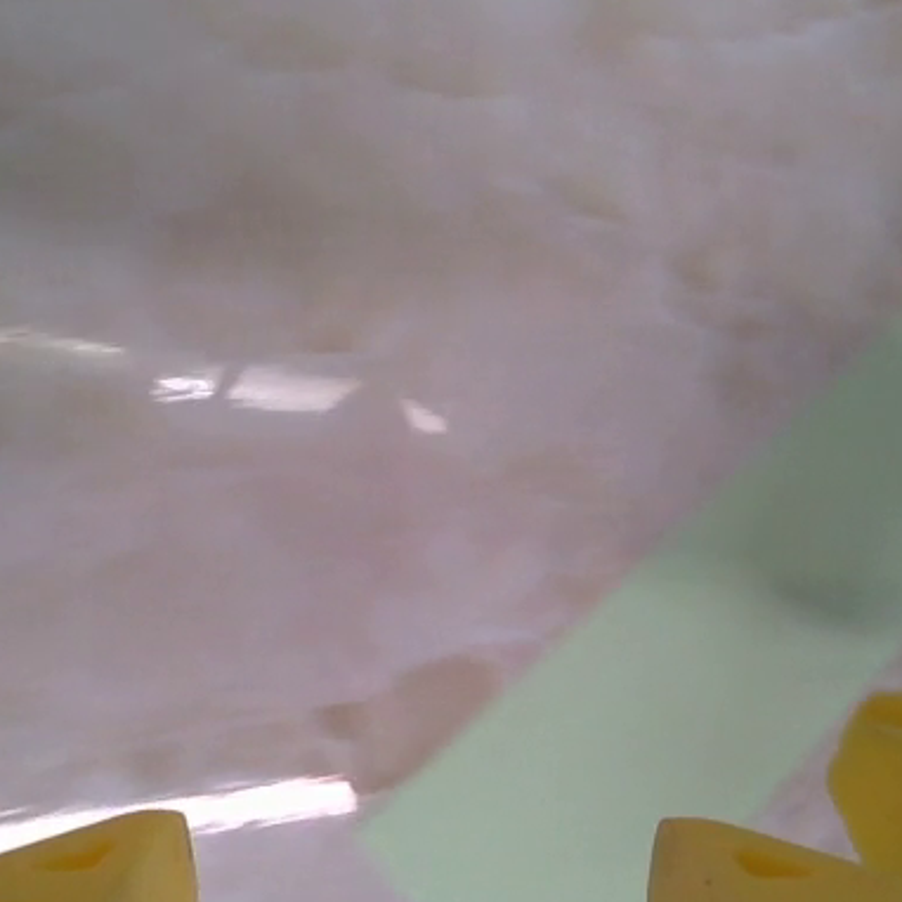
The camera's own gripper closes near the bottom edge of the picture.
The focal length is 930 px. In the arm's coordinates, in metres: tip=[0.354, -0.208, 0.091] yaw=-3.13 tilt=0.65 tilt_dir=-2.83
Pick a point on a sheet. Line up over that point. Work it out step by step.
Sheet: at (693, 678)
Where the gripper would land: (162, 632)
Gap right in the picture: about 0.128 m
Gap up in the picture: about -0.040 m
Picture right, in the arm's axes = (cos(yaw), sin(yaw)) = (cos(-3.13), sin(-3.13)) = (-1.000, -0.012)
Picture up, in the arm's axes = (-sin(yaw), cos(yaw)) = (0.012, -1.000)
Move = gap right * picture right + gap up * picture up = 0.128 * (-1.000, -0.012) + (-0.040) * (0.012, -1.000) = (-0.128, 0.038) m
Target = tip + move = (0.354, -0.208) + (-0.128, 0.038) = (0.226, -0.170) m
Distance to move = sqrt((-0.128)^2 + 0.038^2) = 0.134 m
Lined up before the move (within 0.02 m)? 0.134 >= 0.02, so no
